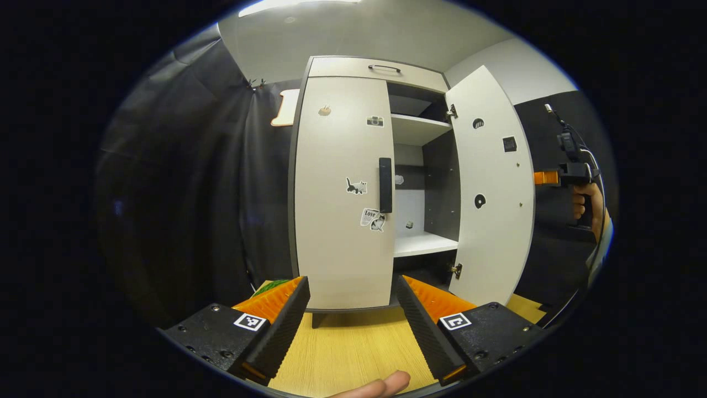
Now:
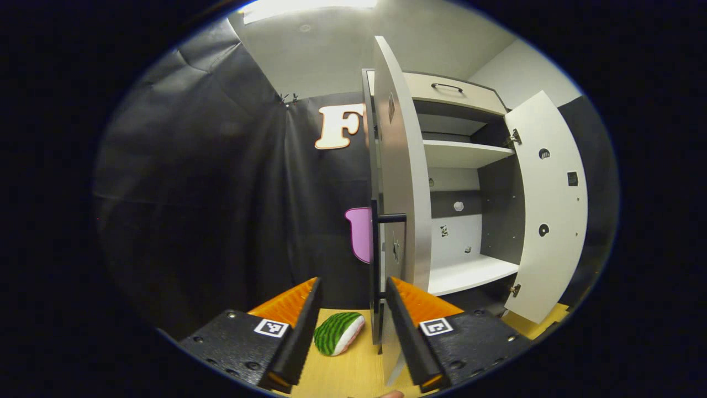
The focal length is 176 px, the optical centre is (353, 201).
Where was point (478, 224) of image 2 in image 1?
[420, 199]
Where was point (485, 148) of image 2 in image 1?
[414, 120]
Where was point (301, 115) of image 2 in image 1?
[265, 98]
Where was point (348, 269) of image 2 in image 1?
hidden
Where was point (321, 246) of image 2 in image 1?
[269, 215]
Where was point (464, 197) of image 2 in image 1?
[405, 171]
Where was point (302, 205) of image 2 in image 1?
[255, 177]
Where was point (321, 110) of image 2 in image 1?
[282, 93]
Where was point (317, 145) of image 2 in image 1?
[272, 122]
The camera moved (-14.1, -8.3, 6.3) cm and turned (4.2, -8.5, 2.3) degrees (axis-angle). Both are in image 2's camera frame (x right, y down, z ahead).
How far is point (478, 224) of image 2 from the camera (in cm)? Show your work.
Match in image 1: (420, 199)
Lens distortion: too large to triangulate
Depth ≈ 63.9 cm
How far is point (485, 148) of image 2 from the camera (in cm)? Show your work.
Match in image 1: (414, 120)
Lens distortion: too large to triangulate
Depth ≈ 39.2 cm
